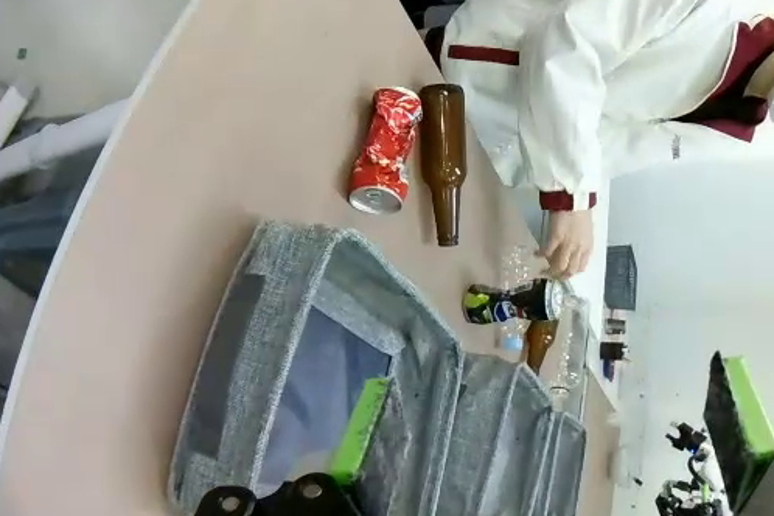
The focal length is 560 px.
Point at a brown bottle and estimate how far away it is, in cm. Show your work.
Pixel: (443, 101)
Opposite edges: (441, 84), (446, 246)
Size in pixels = sqrt((446 - 441)^2 + (246 - 84)^2) = 162 px
Real size: about 19.3 cm
Distance = focal length * real size / size in pixels = 560 * 19.3 / 162 = 66.7 cm
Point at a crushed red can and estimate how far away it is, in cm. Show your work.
Pixel: (378, 182)
Opposite edges: (374, 213), (395, 88)
Size in pixels = sqrt((395 - 374)^2 + (213 - 88)^2) = 127 px
Real size: about 13.0 cm
Distance = focal length * real size / size in pixels = 560 * 13.0 / 127 = 57.3 cm
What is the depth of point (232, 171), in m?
0.40
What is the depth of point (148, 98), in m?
0.33
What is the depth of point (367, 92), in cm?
57.2
